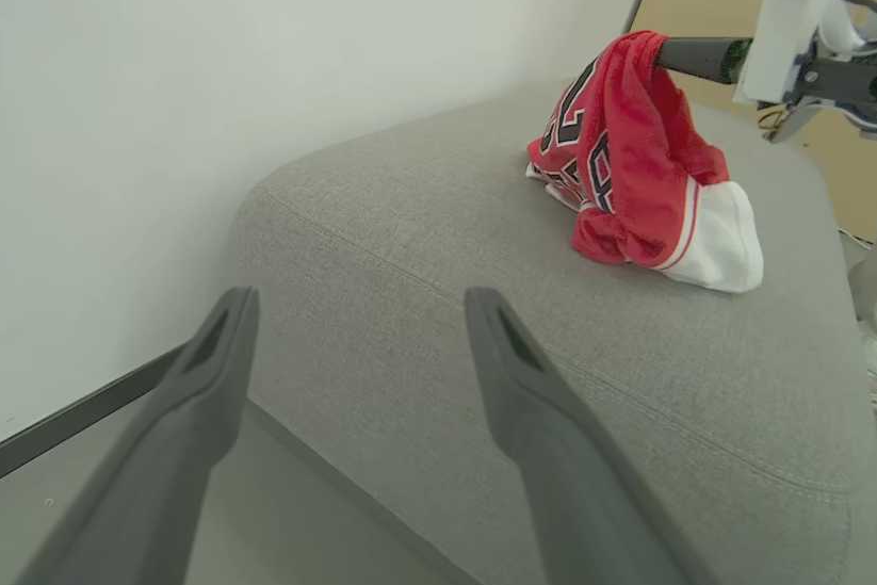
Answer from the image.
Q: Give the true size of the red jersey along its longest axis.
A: about 0.165 meters
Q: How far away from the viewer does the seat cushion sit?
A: about 0.430 meters
